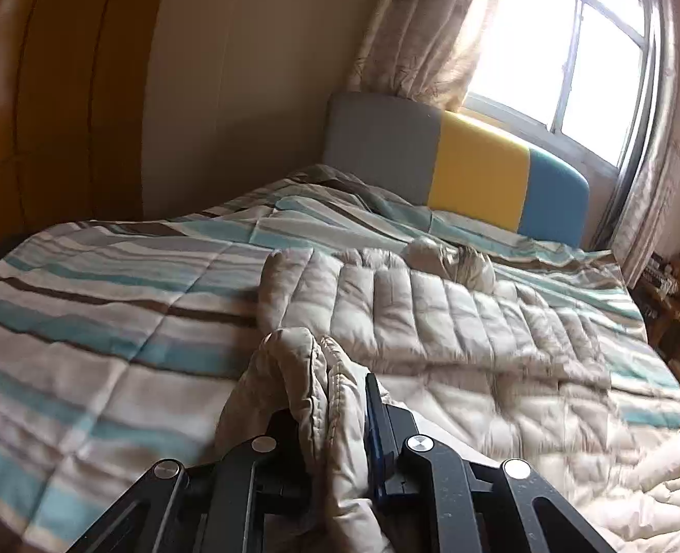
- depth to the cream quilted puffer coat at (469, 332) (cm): 35.1
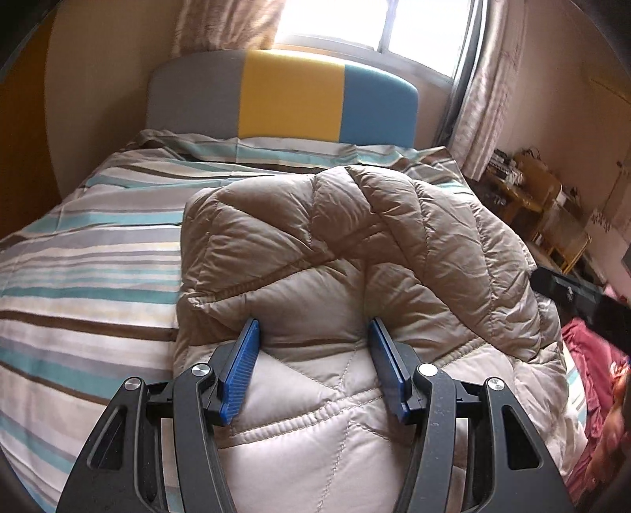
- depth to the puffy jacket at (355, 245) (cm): 11.6
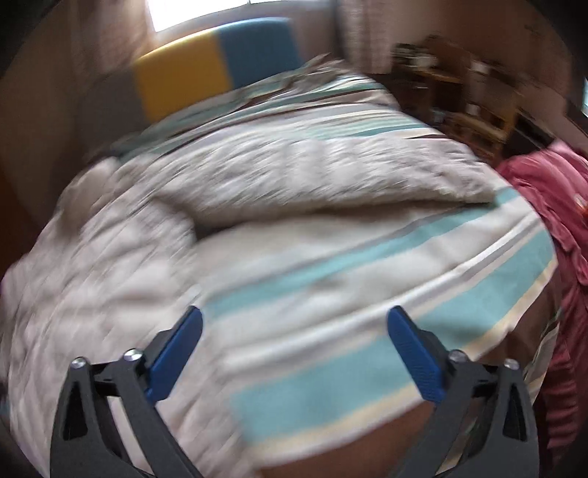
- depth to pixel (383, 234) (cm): 21.8
